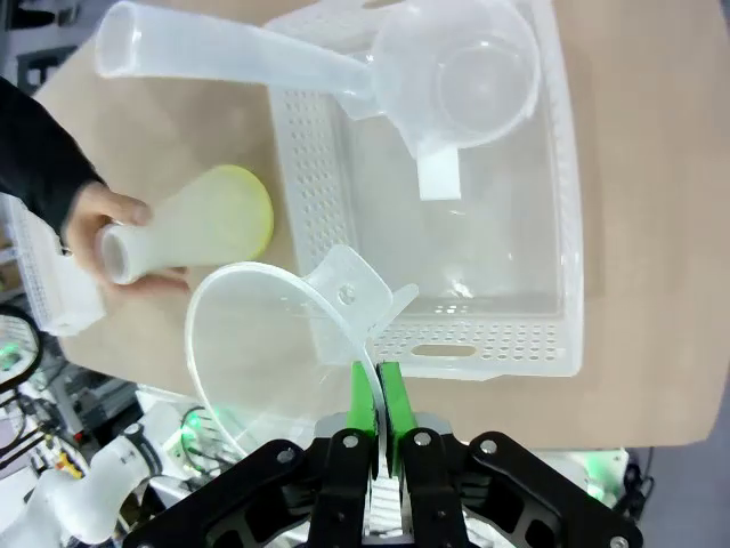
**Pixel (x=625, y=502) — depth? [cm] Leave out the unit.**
47.1

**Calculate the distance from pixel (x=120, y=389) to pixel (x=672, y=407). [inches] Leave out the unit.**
84.8

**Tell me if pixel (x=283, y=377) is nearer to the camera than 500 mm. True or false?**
true

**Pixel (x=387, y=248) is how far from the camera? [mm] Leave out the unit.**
379

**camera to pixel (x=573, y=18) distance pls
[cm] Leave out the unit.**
25.3

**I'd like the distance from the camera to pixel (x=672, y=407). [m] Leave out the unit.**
0.305

